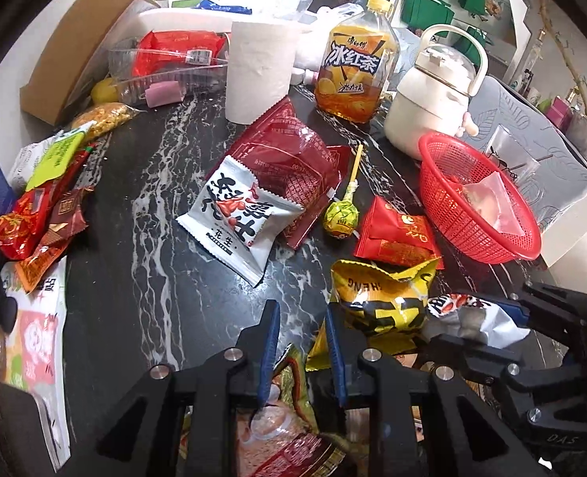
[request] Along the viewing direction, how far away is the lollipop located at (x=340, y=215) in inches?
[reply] about 6.6 inches
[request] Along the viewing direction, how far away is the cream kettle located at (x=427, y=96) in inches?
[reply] about 8.5 inches
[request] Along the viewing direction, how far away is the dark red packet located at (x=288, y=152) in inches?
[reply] about 6.2 inches
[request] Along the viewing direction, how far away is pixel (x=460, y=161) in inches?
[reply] about 9.9 inches
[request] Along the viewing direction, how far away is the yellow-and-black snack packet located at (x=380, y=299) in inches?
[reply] about 4.3 inches
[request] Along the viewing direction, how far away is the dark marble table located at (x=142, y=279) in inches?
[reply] about 5.4 inches
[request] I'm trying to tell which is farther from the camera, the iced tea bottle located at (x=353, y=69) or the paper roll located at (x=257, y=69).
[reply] the iced tea bottle
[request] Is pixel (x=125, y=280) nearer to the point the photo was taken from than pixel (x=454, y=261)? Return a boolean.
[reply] true
